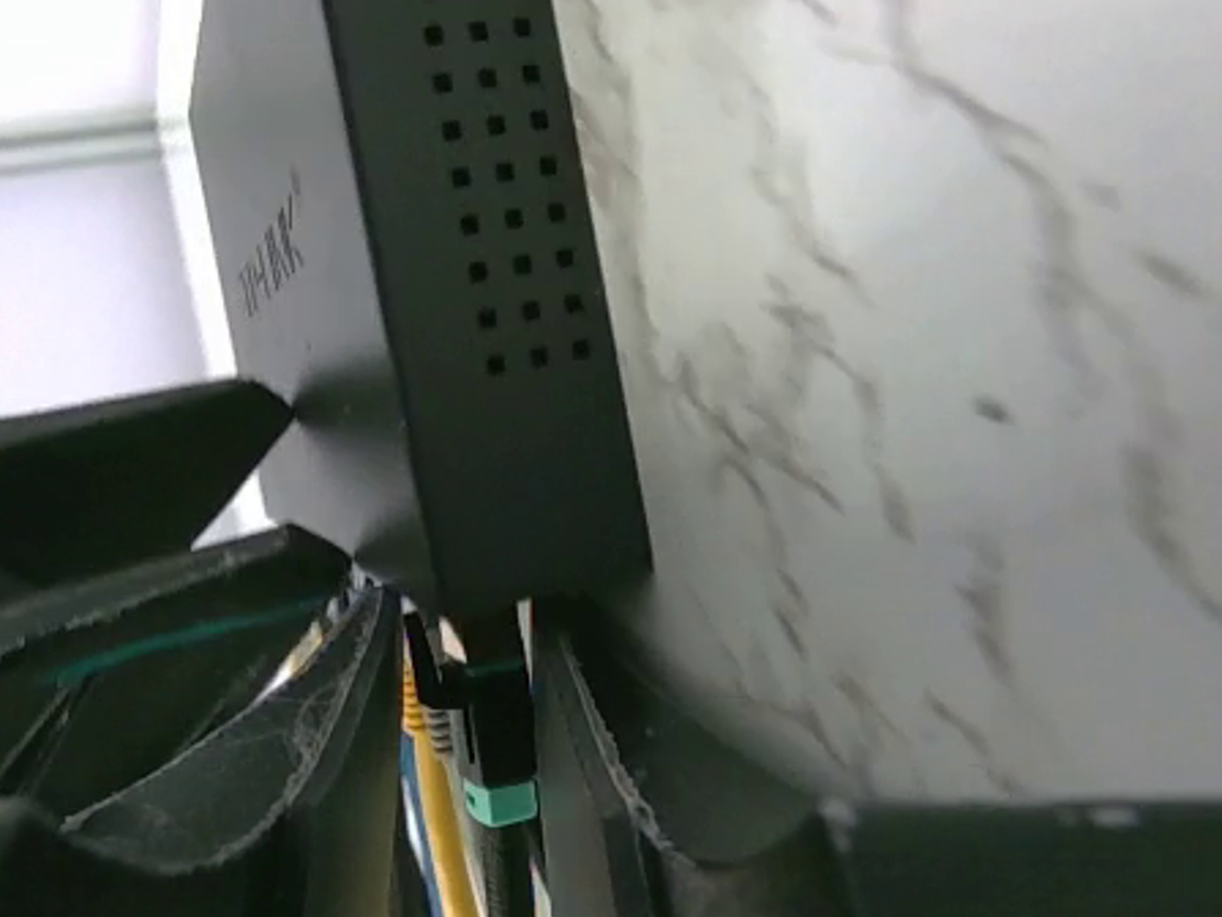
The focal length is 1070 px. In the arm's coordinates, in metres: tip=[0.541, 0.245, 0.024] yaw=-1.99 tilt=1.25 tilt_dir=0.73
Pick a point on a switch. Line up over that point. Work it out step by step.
Switch: at (459, 214)
Spot straight below the gripper: (466, 610)
Gap right in the picture ≈ 0.008 m
Gap up in the picture ≈ 0.057 m
Picture right, in the arm's axes = (cos(yaw), sin(yaw)) = (cos(-1.99), sin(-1.99)) = (-0.407, -0.913)
Picture up, in the arm's axes = (-sin(yaw), cos(yaw)) = (0.913, -0.407)
Move = gap right · picture right + gap up · picture up = 0.008 · (-0.407, -0.913) + 0.057 · (0.913, -0.407) = (0.049, -0.031) m
Goal = tip + move = (0.541, 0.245) + (0.049, -0.031) = (0.590, 0.214) m
Distance to move = √(0.049² + (-0.031)²) = 0.058 m
Lined up before moving (within 0.02 m)? 0.058 ≥ 0.02, so no
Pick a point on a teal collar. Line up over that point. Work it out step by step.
Teal collar: at (500, 806)
Spot straight below the gripper: (466, 610)
Gap right in the picture ≈ 0.015 m
Gap up in the picture ≈ -0.023 m
Picture right, in the arm's axes = (cos(yaw), sin(yaw)) = (cos(-1.99), sin(-1.99)) = (-0.407, -0.913)
Picture up, in the arm's axes = (-sin(yaw), cos(yaw)) = (0.913, -0.407)
Move = gap right · picture right + gap up · picture up = 0.015 · (-0.407, -0.913) + (-0.023) · (0.913, -0.407) = (-0.027, -0.004) m
Goal = tip + move = (0.541, 0.245) + (-0.027, -0.004) = (0.514, 0.241) m
Distance to move = √((-0.027)² + (-0.004)²) = 0.027 m
Lined up before moving (within 0.02 m)? 0.027 ≥ 0.02, so no
